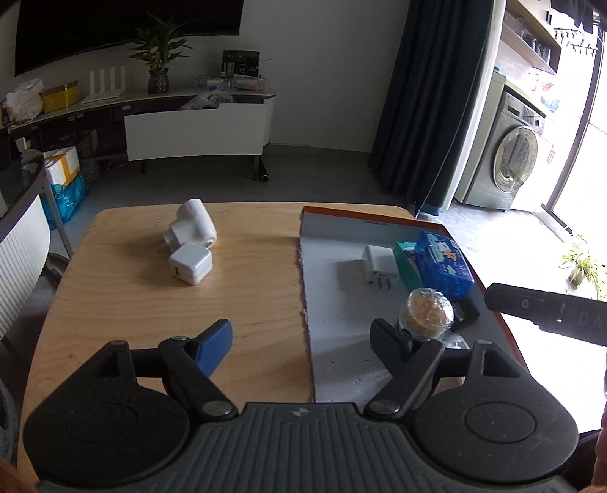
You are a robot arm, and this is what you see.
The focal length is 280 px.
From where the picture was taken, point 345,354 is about 25.3cm away.
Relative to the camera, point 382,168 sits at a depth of 140.7cm.
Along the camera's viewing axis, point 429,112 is 103.9cm out.
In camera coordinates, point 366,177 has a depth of 147.1cm.
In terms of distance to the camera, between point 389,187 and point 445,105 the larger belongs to point 389,187.
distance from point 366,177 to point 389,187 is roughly 16.5cm
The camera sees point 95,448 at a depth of 3.7cm.
